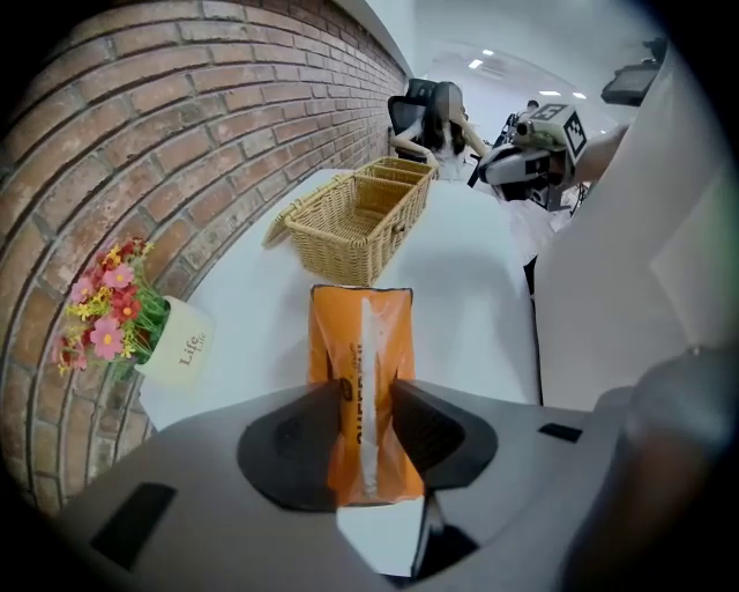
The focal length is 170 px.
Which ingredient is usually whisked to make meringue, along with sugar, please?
Egg whites
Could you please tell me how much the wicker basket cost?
I'm sorry, but the photo doesn't show what the basket cost.
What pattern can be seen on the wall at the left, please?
Rows of bricks with mortar lines
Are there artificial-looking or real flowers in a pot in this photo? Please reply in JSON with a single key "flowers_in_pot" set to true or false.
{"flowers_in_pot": true}
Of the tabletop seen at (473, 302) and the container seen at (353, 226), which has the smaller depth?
The tabletop.
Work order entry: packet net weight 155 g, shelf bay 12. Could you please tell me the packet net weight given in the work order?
The packet net weight is given as 155 g.
